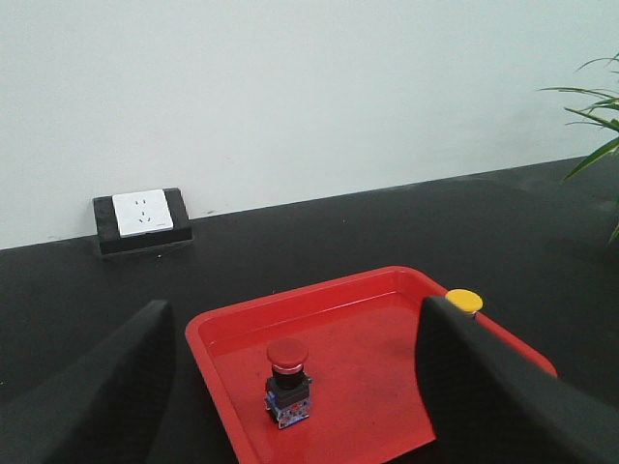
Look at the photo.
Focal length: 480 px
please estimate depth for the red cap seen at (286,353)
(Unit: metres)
0.435 m
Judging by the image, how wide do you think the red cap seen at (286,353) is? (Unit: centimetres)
3.6 cm
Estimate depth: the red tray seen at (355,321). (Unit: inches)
24.1 in
